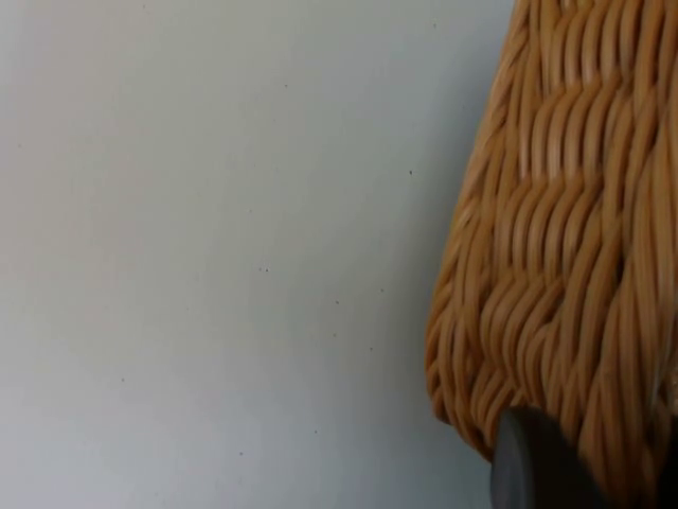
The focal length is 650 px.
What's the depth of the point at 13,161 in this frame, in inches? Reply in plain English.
The point at 13,161 sits 6.7 in from the camera.

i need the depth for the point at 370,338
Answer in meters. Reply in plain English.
Relative to the camera, the point at 370,338 sits at a depth of 0.257 m.

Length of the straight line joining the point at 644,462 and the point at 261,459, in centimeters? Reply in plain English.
The 3D distance between the point at 644,462 and the point at 261,459 comes to 14.4 cm.

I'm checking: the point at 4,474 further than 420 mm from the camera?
No

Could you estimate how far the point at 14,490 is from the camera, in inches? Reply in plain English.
The range from the camera to the point at 14,490 is 6.8 in.

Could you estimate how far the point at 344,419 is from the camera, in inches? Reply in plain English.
The point at 344,419 is at a depth of 9.8 in.

